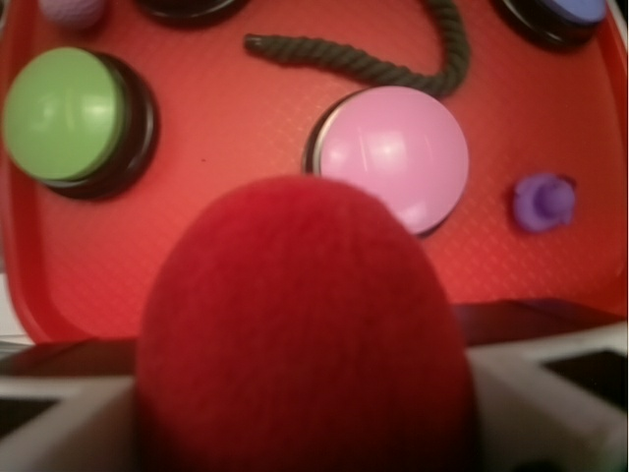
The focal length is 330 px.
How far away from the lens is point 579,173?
0.19 m

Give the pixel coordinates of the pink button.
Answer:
(393, 158)

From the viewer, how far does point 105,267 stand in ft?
0.69

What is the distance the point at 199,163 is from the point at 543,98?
224 mm

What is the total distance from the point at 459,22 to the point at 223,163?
0.17 meters

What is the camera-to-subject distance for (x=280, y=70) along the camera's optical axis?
20.1cm

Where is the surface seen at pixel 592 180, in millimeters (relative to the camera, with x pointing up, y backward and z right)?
(39, -194, 191)

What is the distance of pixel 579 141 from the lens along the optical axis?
19.4cm

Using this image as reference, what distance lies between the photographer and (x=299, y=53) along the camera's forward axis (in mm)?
195

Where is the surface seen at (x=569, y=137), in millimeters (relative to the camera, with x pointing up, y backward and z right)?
(67, -194, 175)

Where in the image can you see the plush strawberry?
(296, 335)

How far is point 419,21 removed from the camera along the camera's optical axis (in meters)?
0.20

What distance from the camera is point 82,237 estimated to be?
0.686ft

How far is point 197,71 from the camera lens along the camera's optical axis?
20.3 centimetres

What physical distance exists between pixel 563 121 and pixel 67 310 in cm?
35.1

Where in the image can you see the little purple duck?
(543,202)

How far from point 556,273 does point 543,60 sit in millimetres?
139
